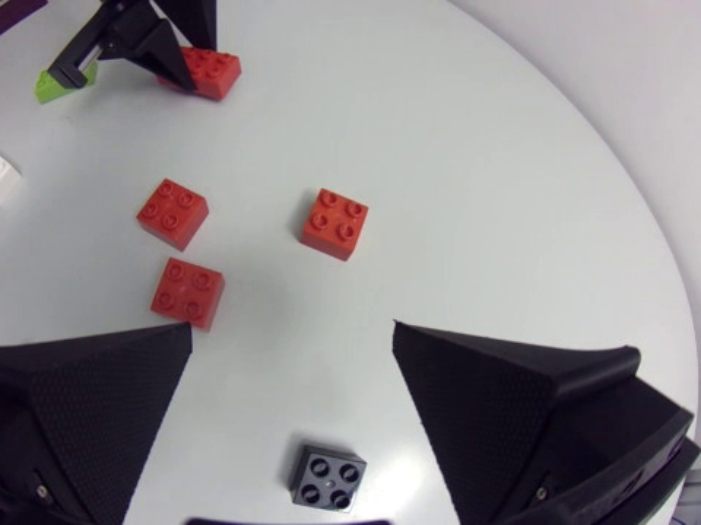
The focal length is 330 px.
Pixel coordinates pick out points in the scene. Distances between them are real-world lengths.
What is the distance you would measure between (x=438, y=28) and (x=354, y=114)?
9.53 inches

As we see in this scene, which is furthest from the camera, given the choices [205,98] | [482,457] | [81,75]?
[205,98]

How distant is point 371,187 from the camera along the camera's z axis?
0.23 meters

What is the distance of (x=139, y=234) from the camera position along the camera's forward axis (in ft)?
0.58

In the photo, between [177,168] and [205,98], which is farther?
[205,98]

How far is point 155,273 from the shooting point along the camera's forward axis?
0.17 meters

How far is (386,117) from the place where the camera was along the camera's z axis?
0.842 feet

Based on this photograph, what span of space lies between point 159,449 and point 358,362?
0.12 metres

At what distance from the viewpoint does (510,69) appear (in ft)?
1.17

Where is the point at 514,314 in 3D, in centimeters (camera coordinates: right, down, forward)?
(12.3, 3.9, 22.4)

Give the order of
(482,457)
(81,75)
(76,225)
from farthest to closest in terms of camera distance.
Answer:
(76,225) > (81,75) > (482,457)

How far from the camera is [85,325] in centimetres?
14.9

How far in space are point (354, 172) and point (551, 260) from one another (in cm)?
18.5

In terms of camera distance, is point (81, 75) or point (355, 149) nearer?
point (81, 75)

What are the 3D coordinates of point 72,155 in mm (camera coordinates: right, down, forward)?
(-211, -82, 179)

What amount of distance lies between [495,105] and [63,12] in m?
0.60

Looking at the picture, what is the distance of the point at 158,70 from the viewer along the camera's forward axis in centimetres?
16.7

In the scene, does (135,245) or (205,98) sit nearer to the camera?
(135,245)

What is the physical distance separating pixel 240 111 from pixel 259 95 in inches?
0.95

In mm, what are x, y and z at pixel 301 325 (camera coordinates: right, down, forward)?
(-27, 36, 185)

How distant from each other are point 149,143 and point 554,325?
0.34 metres

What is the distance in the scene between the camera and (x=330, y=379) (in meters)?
0.18

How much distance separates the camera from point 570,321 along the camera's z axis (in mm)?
237
